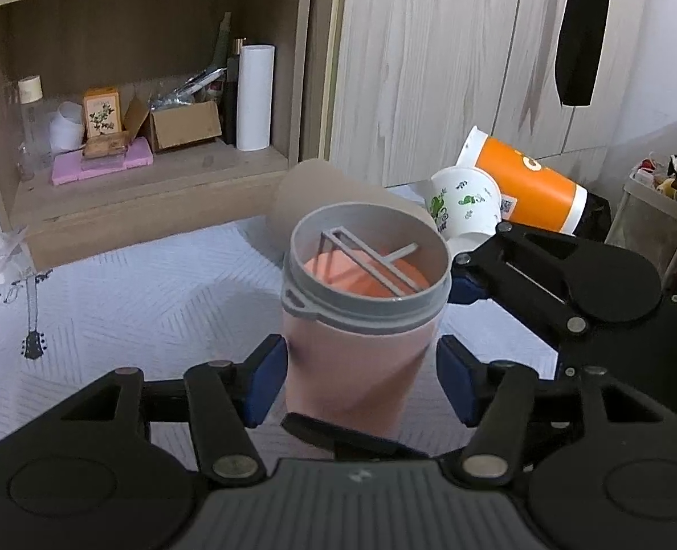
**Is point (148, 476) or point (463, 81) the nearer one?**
point (148, 476)

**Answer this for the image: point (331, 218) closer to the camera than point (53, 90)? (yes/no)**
yes

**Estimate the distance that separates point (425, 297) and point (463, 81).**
68.3 cm

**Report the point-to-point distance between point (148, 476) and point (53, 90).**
82.8 cm

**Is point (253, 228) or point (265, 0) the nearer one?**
point (253, 228)

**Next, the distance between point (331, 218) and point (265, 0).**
62.1 cm

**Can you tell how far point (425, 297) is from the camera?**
12.8 cm

